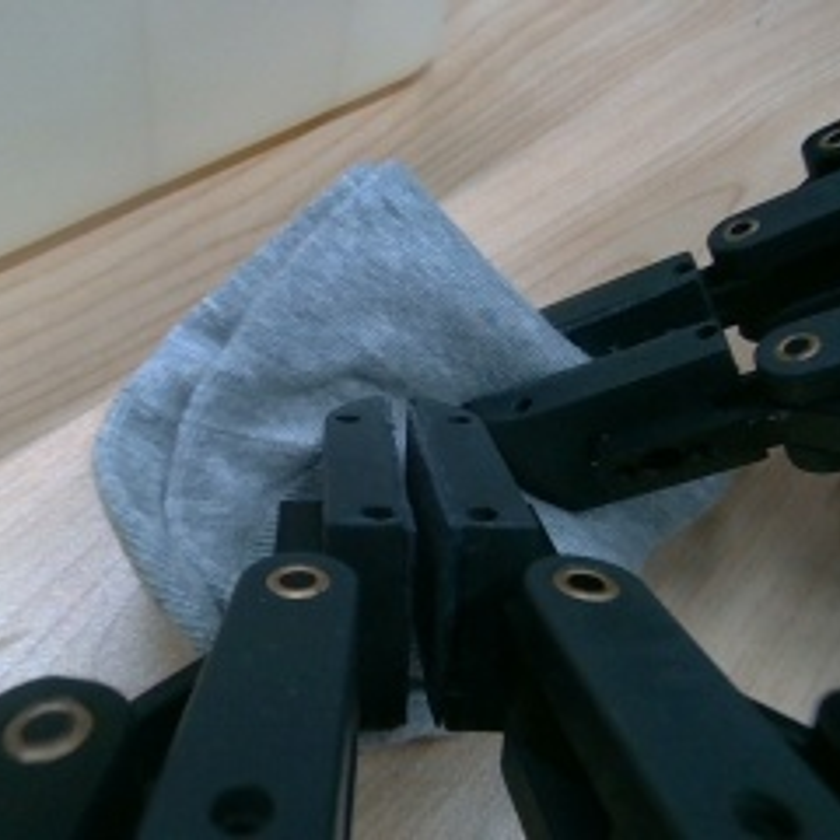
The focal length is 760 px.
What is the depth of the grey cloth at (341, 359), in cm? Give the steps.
Physical span ≈ 5.9 cm
Opposite edges: (117, 529), (477, 257)
Span in pixels = √((477 - 117)² + (529 - 257)²) = 451 px
Depth = focal length · physical span / span in pixels = 760 · 5.9 / 451 = 9.9 cm
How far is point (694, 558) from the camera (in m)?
0.136
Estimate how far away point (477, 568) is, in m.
0.072
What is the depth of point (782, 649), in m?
0.126
